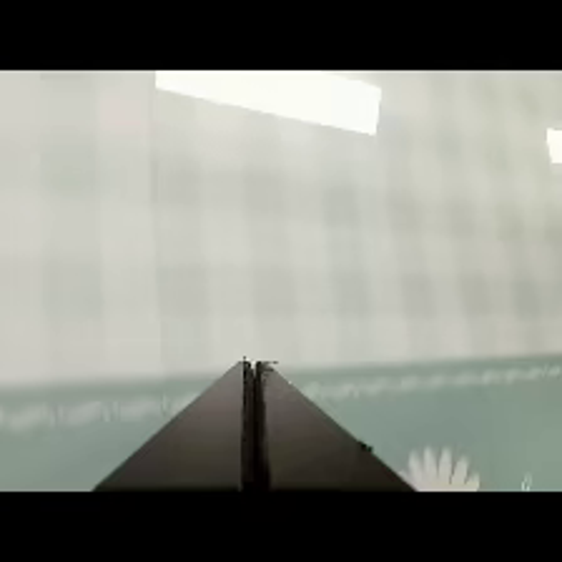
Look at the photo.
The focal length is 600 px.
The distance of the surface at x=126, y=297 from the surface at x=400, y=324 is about 24.4 centimeters.
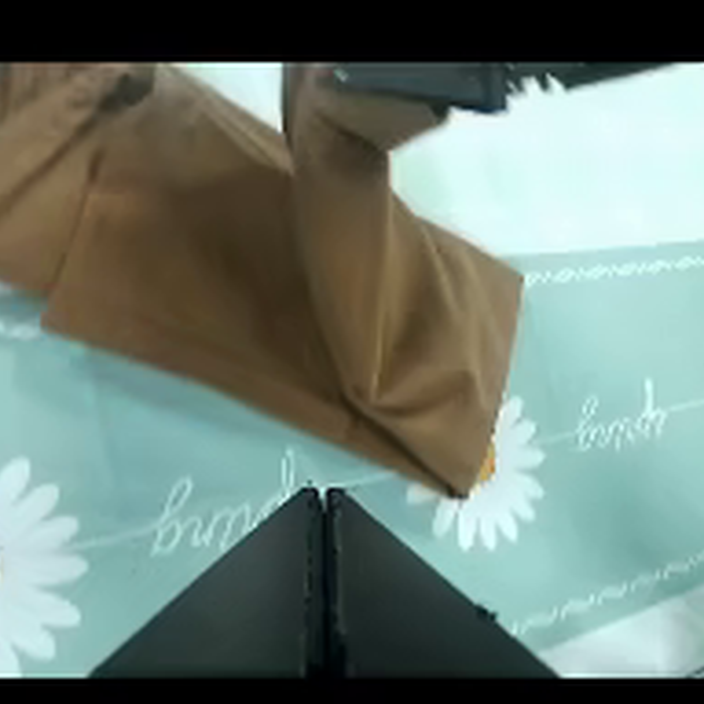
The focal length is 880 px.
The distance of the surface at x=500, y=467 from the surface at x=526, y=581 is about 7.3 centimeters.
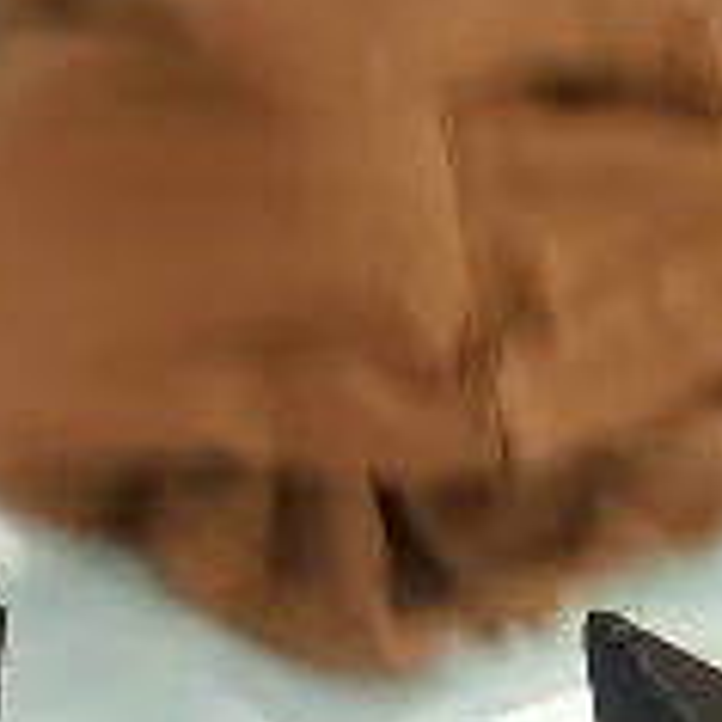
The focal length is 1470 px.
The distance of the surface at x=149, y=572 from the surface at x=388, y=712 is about 7.9 centimeters.
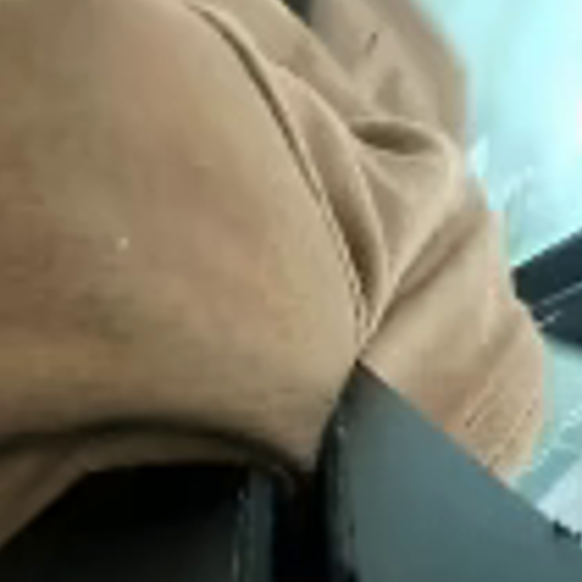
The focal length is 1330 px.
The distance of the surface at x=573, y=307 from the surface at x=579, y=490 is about 22.1 centimeters.
